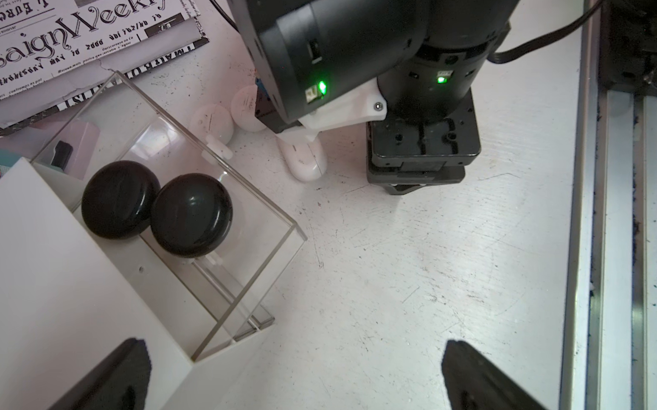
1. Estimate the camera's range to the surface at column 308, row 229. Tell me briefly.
The depth of the surface at column 308, row 229 is 278 mm.
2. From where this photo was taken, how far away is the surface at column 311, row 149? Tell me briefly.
The surface at column 311, row 149 sits 273 mm from the camera.
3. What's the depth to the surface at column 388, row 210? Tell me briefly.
In camera coordinates, the surface at column 388, row 210 has a depth of 277 mm.
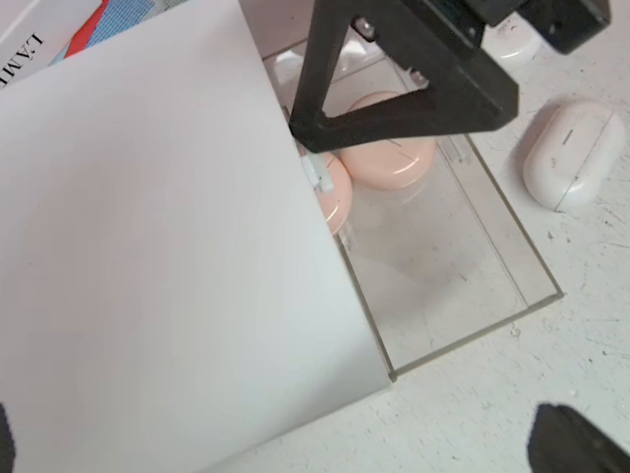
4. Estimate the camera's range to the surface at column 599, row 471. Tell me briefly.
The depth of the surface at column 599, row 471 is 88 mm.
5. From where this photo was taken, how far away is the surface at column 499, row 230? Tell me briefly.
The surface at column 499, row 230 sits 302 mm from the camera.
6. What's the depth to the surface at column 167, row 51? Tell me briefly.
In camera coordinates, the surface at column 167, row 51 has a depth of 192 mm.
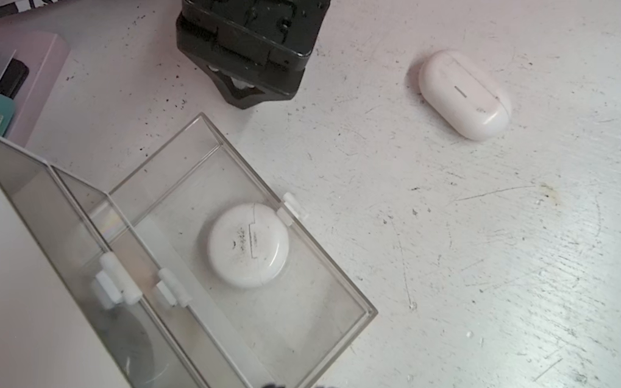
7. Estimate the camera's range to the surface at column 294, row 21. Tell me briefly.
The depth of the surface at column 294, row 21 is 196 mm.
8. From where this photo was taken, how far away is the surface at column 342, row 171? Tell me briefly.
The surface at column 342, row 171 sits 280 mm from the camera.
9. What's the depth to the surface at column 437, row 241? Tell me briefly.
In camera coordinates, the surface at column 437, row 241 has a depth of 262 mm.
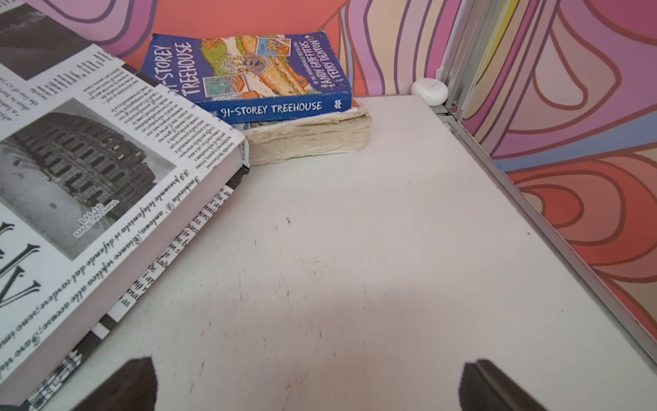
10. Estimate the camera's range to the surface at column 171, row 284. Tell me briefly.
The depth of the surface at column 171, row 284 is 211 mm.
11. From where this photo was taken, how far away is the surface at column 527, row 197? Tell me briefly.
The surface at column 527, row 197 sits 395 mm from the camera.
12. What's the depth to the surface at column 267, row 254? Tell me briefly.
In camera coordinates, the surface at column 267, row 254 has a depth of 235 mm.
